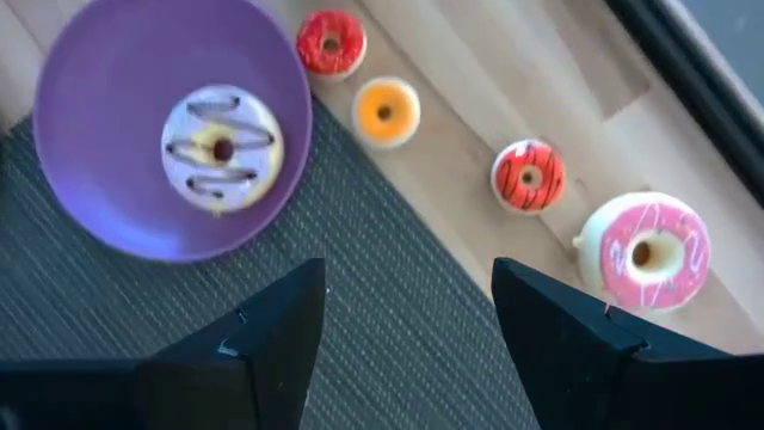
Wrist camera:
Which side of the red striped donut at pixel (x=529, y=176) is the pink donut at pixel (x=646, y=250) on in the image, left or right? Right
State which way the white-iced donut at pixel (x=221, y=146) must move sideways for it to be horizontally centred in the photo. Right
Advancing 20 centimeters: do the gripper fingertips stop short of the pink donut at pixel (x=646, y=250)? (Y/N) N
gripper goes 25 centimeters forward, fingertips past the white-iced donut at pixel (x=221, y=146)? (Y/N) Y
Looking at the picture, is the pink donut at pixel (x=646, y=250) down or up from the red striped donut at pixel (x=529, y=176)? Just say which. Down
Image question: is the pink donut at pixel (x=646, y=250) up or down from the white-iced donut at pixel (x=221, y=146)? Down
